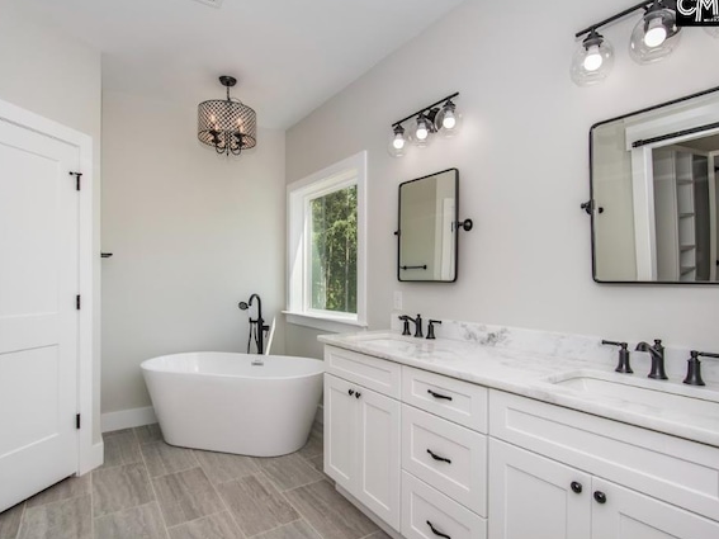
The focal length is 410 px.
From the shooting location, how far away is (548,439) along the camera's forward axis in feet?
4.15

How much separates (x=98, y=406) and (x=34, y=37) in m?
2.26

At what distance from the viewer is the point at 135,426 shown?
330cm

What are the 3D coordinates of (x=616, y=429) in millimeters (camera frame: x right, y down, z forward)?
(683, 425, 1110)

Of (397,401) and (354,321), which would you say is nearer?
(397,401)

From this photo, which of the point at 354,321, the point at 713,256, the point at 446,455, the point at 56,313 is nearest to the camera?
the point at 713,256

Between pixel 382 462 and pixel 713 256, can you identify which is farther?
pixel 382 462

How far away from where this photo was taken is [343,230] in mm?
3568

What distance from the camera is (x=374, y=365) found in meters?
2.01

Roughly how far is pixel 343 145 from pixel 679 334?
248cm

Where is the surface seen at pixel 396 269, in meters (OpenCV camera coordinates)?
(0.24, 0.00, 2.69)

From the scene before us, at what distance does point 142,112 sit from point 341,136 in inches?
66.4

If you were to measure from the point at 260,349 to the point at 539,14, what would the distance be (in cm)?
308

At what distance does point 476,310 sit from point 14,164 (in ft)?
8.45

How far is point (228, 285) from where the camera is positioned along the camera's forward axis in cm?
378

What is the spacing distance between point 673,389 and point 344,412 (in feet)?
4.78

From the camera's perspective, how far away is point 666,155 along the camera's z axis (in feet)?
4.82

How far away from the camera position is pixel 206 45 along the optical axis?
2587mm

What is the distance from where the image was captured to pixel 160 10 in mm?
2261

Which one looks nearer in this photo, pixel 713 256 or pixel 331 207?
pixel 713 256

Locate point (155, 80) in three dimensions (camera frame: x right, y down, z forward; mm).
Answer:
(-1559, -1441, 3052)

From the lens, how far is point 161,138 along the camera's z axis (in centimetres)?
343

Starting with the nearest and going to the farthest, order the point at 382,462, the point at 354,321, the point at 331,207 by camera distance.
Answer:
the point at 382,462 → the point at 354,321 → the point at 331,207
